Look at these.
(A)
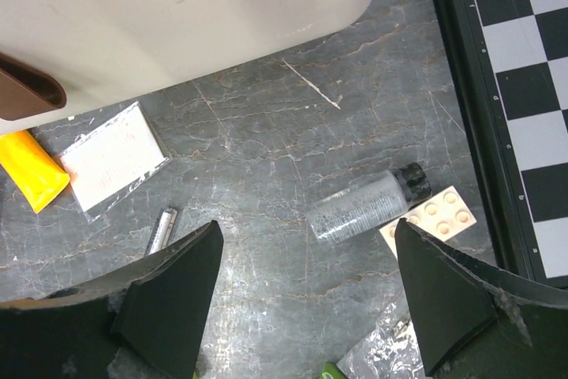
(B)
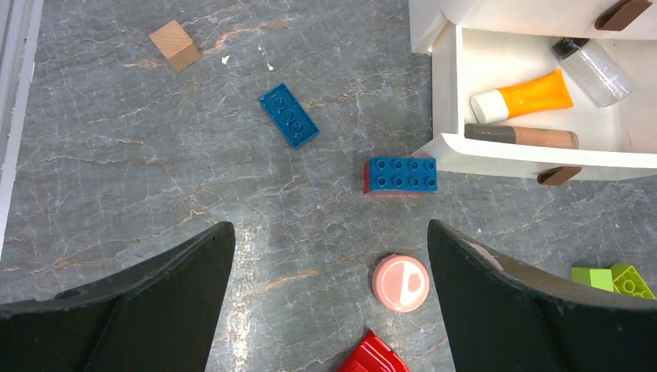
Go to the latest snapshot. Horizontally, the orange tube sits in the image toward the right.
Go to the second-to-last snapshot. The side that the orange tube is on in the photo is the left.
